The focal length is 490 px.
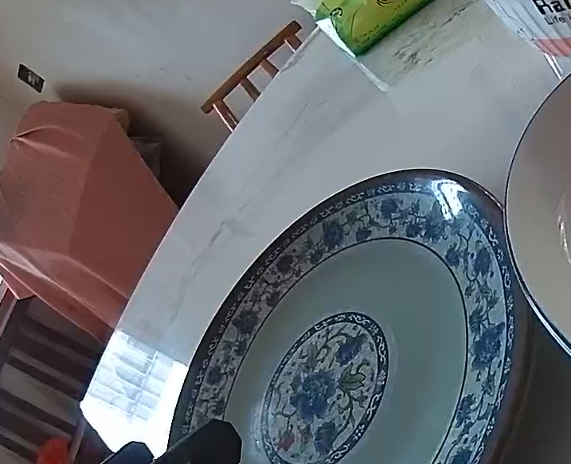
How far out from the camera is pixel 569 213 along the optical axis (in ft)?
0.390

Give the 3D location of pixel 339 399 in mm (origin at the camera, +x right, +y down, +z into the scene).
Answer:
(20, 63, 178)

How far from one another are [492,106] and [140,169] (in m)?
2.138

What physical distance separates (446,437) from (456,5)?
0.371 meters

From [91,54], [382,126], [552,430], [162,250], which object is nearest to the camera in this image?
[552,430]

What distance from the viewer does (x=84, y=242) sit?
2.051 meters

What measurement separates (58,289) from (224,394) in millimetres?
2234

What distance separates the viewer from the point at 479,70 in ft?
0.876

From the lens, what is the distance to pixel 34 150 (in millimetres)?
2186

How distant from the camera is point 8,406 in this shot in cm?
230.2

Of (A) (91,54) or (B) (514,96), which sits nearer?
(B) (514,96)

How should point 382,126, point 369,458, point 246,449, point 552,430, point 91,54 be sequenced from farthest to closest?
point 91,54 > point 382,126 > point 246,449 > point 369,458 > point 552,430

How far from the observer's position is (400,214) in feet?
0.672

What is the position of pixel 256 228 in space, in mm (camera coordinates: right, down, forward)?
(-22, -3, 365)

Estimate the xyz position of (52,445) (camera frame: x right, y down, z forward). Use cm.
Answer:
(-129.6, 98.9, 221.7)

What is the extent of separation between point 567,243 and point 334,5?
1.305 ft

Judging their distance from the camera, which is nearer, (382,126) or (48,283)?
(382,126)

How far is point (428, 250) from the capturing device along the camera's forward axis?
0.599 feet

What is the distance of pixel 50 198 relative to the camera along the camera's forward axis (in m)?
2.089

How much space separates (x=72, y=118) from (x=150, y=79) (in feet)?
1.617

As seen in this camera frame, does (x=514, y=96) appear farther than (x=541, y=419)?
Yes

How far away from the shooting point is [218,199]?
50.5 cm

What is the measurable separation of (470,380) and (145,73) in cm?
214.0
